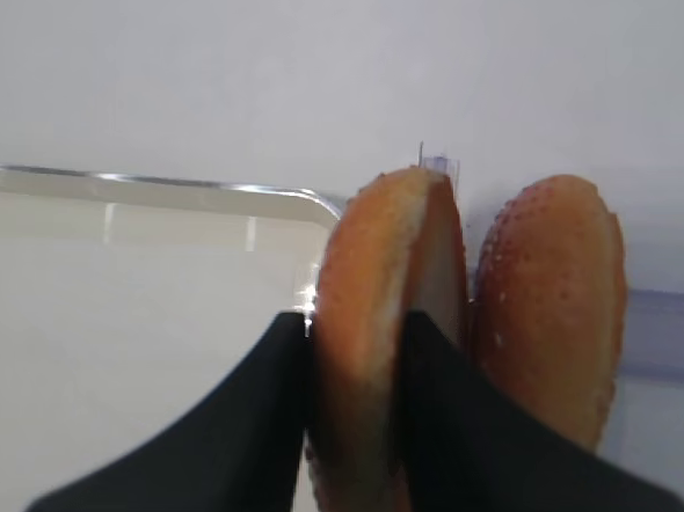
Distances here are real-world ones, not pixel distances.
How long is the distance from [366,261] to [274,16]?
19.2cm

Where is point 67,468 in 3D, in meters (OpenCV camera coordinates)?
(-0.125, 0.097, 0.267)

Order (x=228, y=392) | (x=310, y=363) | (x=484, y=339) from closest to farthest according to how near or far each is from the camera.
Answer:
(x=228, y=392), (x=310, y=363), (x=484, y=339)

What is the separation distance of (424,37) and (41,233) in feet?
0.666

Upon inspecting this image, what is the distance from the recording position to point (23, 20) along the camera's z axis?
28.8 centimetres

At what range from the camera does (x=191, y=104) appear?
266 millimetres

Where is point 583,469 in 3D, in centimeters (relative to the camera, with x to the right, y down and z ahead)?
(2.7, 2.4, 6.4)

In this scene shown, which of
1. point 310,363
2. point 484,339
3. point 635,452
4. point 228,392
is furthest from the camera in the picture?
point 635,452

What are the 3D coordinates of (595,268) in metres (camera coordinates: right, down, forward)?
(0.061, 0.003, 0.137)

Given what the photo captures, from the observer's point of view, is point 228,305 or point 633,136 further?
point 228,305

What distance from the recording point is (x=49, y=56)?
0.284m

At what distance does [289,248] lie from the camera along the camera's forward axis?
9.82 inches

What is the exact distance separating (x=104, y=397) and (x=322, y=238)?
0.125 meters

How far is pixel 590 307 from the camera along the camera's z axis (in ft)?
0.442

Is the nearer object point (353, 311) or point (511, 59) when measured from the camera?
point (353, 311)

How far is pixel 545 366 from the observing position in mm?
140

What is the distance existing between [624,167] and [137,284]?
8.49 inches

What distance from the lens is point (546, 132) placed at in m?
0.228

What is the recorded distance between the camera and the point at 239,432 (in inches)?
2.93

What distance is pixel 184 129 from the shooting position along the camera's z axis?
0.872 feet

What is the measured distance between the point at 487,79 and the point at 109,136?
178mm

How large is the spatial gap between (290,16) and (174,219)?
0.108 m

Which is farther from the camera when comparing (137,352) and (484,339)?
(137,352)
